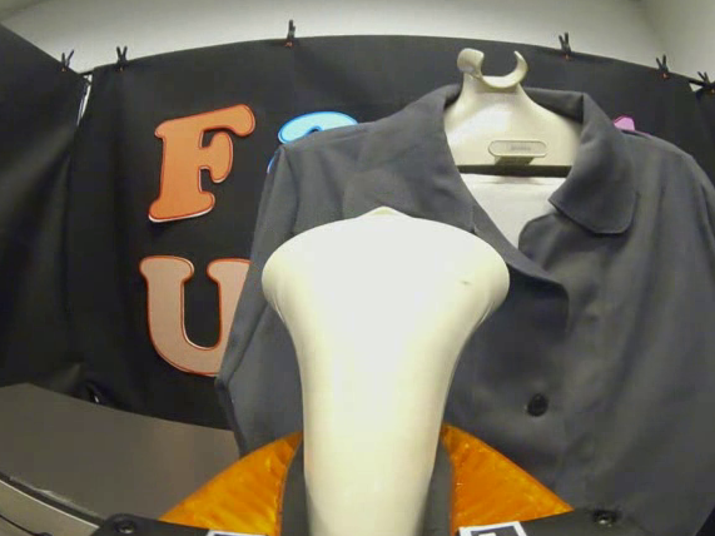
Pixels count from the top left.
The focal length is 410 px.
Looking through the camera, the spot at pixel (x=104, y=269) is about 0.954 m away.
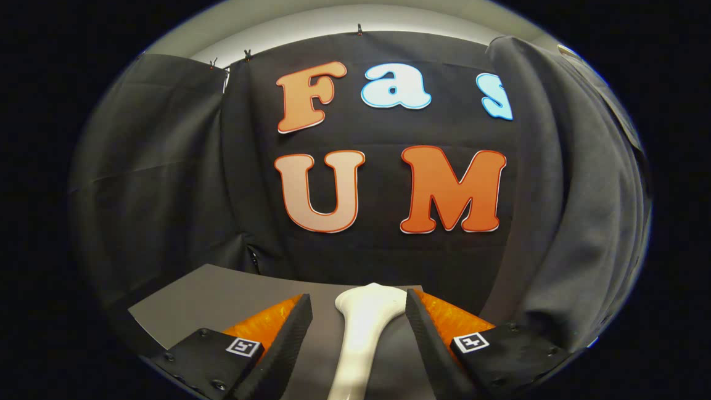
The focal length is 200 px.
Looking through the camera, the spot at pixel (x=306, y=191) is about 0.691 m away.
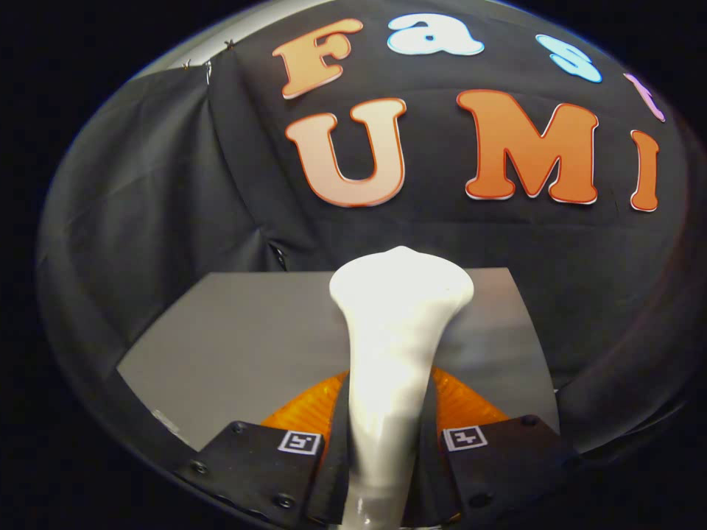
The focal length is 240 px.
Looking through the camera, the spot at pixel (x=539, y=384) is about 0.125 m away.
